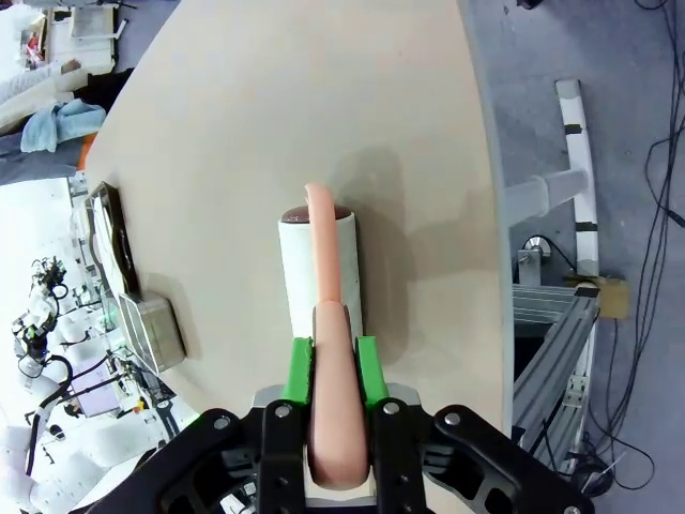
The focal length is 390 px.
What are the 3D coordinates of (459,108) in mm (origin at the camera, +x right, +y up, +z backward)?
(57, 76, -175)

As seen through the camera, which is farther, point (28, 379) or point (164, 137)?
point (28, 379)

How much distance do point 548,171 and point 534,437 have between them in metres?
0.694

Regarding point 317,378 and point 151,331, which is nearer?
point 317,378

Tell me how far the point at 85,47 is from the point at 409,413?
4625mm

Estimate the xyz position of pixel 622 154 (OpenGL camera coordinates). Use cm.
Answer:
(65.9, 25.8, -72.8)

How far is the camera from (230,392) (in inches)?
19.00

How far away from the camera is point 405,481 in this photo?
7.9 centimetres

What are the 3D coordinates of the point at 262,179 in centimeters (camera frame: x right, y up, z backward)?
(-6.6, 6.8, -30.4)

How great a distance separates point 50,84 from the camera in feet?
4.202

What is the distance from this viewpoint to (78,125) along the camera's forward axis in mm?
1313

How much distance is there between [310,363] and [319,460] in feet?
0.138

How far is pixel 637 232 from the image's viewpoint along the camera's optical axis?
0.746 meters

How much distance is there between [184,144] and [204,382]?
1.173ft

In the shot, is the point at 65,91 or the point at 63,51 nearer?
the point at 65,91

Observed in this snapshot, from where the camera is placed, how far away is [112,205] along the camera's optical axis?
25.71 inches

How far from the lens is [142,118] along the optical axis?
484 millimetres

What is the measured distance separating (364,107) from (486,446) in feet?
0.626

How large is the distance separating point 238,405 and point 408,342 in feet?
1.089

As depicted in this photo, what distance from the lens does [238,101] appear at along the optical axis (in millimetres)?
304

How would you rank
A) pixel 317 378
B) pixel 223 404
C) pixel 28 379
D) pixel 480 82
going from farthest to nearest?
pixel 28 379 > pixel 223 404 > pixel 480 82 > pixel 317 378

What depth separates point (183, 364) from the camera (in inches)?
24.08

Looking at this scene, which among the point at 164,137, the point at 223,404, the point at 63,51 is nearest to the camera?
the point at 164,137
